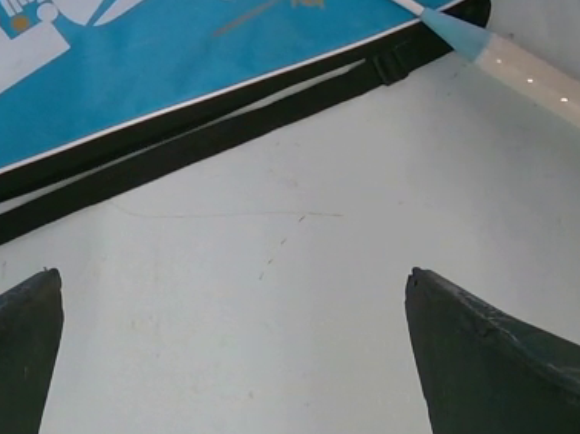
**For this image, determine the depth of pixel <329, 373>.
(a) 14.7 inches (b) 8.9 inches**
a

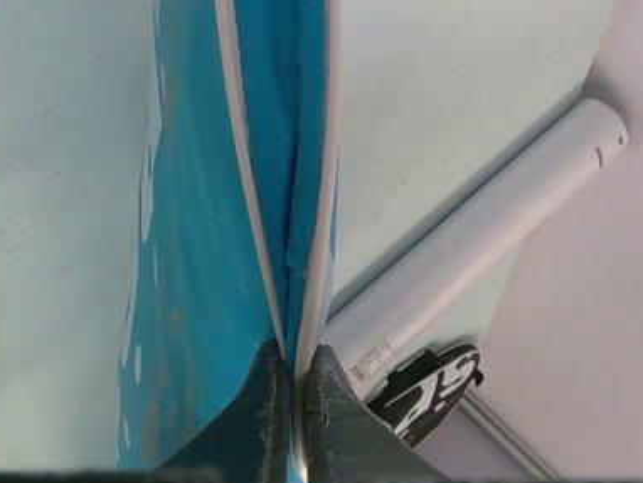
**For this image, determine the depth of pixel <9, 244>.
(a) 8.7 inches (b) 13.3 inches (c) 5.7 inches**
b

